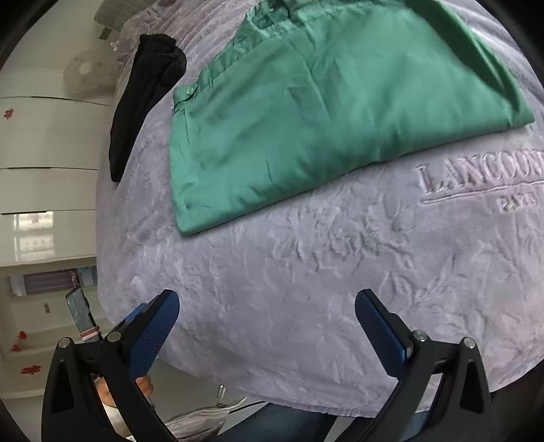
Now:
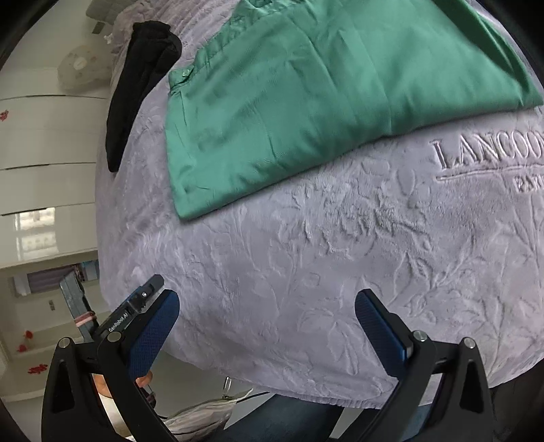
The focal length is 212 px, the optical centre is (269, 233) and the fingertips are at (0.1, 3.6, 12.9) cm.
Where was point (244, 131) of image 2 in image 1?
[244, 154]
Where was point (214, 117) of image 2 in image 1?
[216, 138]
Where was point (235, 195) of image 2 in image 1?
[234, 214]
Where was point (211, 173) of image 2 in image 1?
[212, 192]
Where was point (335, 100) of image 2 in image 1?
[328, 128]
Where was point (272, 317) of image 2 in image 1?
[266, 328]
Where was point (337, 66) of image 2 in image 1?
[331, 95]
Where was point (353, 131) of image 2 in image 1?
[344, 159]
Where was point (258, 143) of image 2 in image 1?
[256, 166]
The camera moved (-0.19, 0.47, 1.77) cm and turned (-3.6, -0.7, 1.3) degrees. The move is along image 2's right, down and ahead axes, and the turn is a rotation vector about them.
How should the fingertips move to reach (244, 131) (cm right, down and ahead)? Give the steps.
Same point in image 1: (244, 154)
Lens distortion: small
Without the rotation = (244, 154) rotated by (3.6, 0.7, -1.3) degrees = (244, 139)
Parallax in y = 139 − 131 = 8 px, too small to triangulate
Depth ≈ 21.2 cm
Right of the camera ≈ -2.7 cm
Down from the camera ≈ -11.1 cm
From the fingertips = (right, down, depth) − fingertips = (-2.7, -11.1, 21.2) − (0.1, 3.6, 12.9) = (-2.8, -14.7, 8.3) cm
If I closed now, would that point be between the fingertips? no
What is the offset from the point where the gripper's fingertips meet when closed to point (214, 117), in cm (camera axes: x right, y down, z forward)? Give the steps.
Same point in image 1: (216, 138)
Lens distortion: too large to triangulate
Depth ≈ 24.0 cm
Right of the camera ≈ -7.2 cm
Down from the camera ≈ -15.1 cm
From the fingertips = (right, down, depth) − fingertips = (-7.2, -15.1, 24.0) − (0.1, 3.6, 12.9) = (-7.3, -18.7, 11.1) cm
If I closed now, would that point be between the fingertips? no
